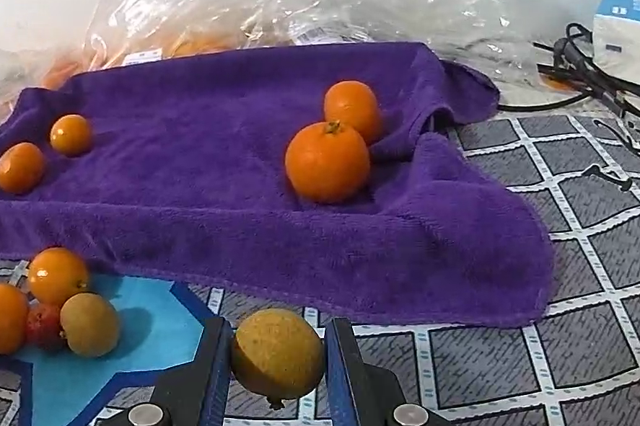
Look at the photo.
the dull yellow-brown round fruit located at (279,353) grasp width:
0.026 m.
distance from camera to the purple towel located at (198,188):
0.256 m.
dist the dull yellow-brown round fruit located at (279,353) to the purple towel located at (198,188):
0.165 m.
